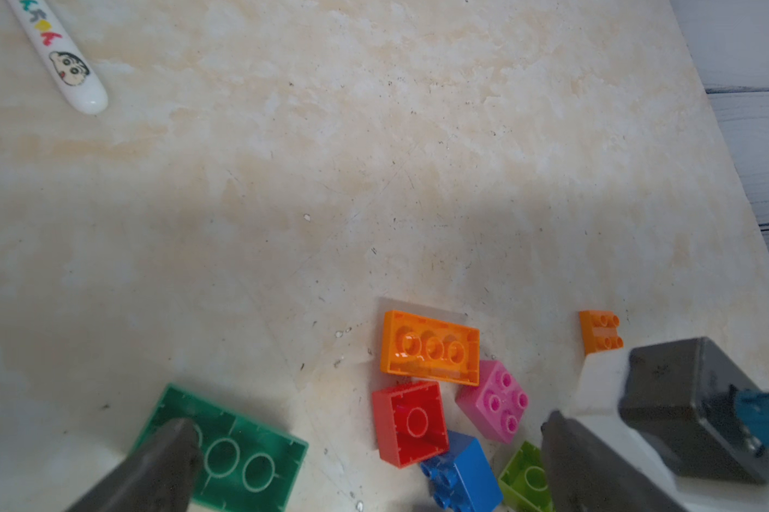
Hauling the green brick at <252, 456> over to the pink brick at <492, 404>, which side of the green brick at <252, 456> is the trailing side, left or right?
a) right b) left
b

To correct an aim that landed on the green brick at <252, 456> when the blue brick at <459, 472> was the target, which way in the image should it move, right or left?
a) right b) left
a

If a banner gradually covered the image from the bottom up, which of the orange brick at <427, 347> or the blue brick at <459, 472> would be hidden first?
a) the blue brick b) the orange brick
a

Would nudging the pink brick at <492, 404> a little to the right in the camera's view make the gap between the pink brick at <492, 404> and the gripper larger or smaller?
a) larger b) smaller
a

If a horizontal line sweeps up the photo from its bottom edge, which would it touch first, the orange brick at <427, 347> or the green brick at <252, 456>?
a) the green brick b) the orange brick
a

